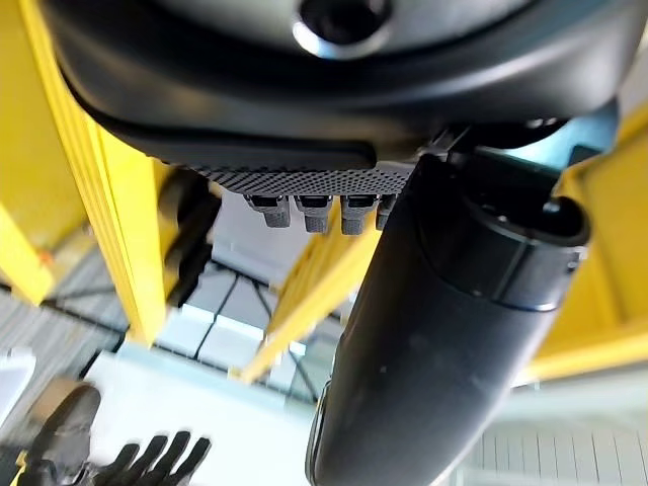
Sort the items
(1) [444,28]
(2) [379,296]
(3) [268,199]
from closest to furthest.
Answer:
(1) [444,28]
(2) [379,296]
(3) [268,199]

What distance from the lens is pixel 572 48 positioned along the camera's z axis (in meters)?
0.04

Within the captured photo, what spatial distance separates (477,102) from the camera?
0.139 feet

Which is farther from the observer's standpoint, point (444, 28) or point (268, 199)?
point (268, 199)

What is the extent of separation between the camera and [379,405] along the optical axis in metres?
0.07

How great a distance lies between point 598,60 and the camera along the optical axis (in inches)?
1.48

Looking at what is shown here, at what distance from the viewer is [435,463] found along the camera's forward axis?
0.07 m

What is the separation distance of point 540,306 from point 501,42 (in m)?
0.04

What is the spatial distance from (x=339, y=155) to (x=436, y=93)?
1.8cm

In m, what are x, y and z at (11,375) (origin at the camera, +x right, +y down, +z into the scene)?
(-0.572, 0.210, 0.525)

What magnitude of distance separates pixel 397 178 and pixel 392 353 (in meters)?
0.05

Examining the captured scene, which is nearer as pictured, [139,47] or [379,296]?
[139,47]

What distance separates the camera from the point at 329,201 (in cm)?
12.7

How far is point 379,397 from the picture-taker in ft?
0.22

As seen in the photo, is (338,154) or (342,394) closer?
(338,154)

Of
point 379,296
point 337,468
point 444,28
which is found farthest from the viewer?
point 337,468

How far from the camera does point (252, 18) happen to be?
0.04m

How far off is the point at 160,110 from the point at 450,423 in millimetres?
80

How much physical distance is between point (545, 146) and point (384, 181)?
44 mm

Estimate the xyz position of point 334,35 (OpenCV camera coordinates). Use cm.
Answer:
(0.0, -2.8, 3.9)

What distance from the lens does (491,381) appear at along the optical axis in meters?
0.06

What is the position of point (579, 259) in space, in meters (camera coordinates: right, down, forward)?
(0.038, 0.001, 0.047)
